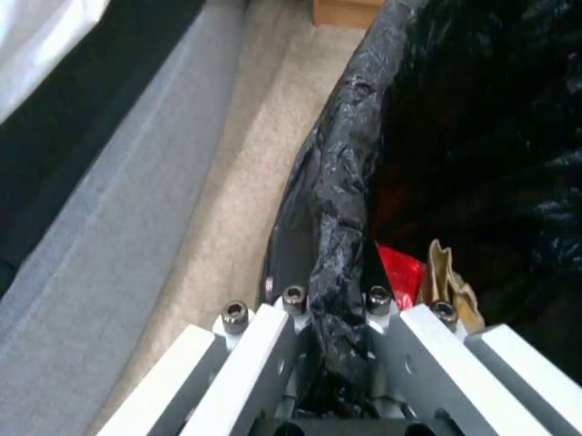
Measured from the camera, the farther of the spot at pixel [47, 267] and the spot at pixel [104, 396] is the spot at pixel [104, 396].
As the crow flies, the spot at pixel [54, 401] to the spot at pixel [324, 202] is 0.433 metres.
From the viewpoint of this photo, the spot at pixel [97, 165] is 0.378 metres away.
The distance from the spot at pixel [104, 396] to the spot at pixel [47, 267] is 0.183 metres.
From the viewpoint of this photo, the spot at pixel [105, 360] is 0.415 metres away.
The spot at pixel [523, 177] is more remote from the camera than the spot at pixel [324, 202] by 0.086 metres.
